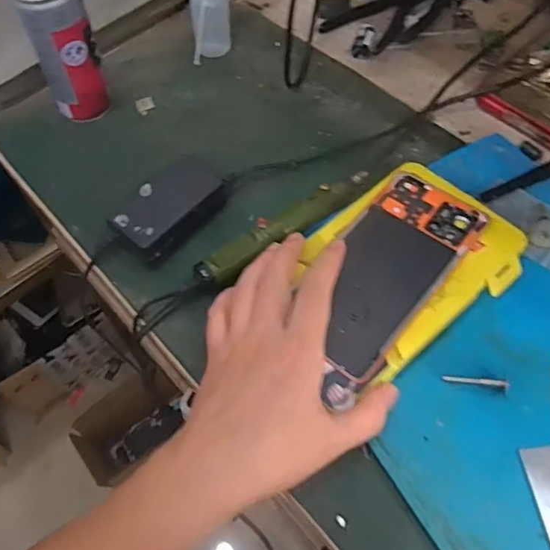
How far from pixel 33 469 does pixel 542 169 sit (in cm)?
105.0

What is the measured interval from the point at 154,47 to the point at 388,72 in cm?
23.5

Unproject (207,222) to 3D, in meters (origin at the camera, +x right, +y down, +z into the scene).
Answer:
(-0.058, -0.046, 0.432)

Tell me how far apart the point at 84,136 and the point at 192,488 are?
1.094ft

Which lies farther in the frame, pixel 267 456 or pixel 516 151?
pixel 516 151

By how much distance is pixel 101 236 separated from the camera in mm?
411

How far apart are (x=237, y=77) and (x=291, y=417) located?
1.125ft

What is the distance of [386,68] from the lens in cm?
51.9

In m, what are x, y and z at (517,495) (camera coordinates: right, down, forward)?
(0.137, 0.124, 0.344)

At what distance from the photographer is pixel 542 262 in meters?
0.41

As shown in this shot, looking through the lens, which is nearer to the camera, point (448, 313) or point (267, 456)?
point (267, 456)

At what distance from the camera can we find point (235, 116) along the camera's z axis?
0.48 metres

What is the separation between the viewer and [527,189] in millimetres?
444

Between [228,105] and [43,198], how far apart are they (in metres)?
0.19

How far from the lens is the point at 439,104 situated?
479mm

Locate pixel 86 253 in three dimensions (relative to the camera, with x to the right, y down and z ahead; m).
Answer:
(-0.151, -0.019, 0.415)

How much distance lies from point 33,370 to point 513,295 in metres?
0.84

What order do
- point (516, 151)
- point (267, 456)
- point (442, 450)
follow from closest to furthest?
point (267, 456), point (442, 450), point (516, 151)

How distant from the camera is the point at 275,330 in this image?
33.0cm

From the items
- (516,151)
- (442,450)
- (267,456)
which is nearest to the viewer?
(267,456)

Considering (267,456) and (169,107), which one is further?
(169,107)

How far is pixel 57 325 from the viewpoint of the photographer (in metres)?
1.01

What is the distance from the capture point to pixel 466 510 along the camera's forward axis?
0.34m
